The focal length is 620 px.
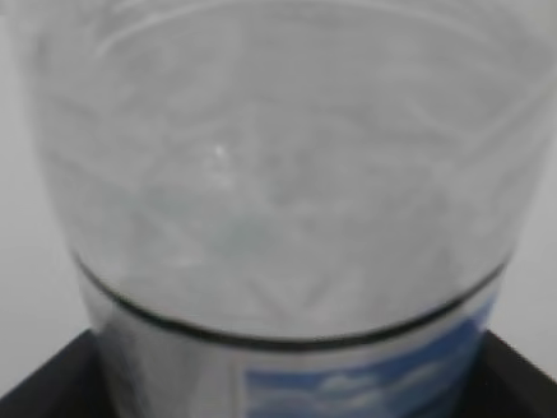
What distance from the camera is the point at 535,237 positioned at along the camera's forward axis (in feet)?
0.847

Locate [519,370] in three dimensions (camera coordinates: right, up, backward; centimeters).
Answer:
(3.7, -2.5, -9.5)

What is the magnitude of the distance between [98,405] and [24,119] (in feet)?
0.831

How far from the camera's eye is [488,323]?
0.224 meters

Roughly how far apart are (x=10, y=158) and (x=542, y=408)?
0.891ft

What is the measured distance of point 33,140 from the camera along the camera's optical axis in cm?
30.7

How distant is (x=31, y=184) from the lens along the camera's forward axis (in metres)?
0.283

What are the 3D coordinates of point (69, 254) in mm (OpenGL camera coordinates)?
(-83, -18, -249)

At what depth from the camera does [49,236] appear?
0.845 feet

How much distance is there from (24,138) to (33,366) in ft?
0.457

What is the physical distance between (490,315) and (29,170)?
8.24 inches

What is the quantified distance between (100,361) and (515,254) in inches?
7.57

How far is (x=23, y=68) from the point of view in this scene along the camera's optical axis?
35.4cm

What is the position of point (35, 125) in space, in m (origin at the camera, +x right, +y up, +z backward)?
(-0.120, 0.041, -0.313)

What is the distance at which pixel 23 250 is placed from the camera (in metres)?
0.251

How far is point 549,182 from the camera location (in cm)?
28.5

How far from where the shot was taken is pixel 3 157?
0.978ft
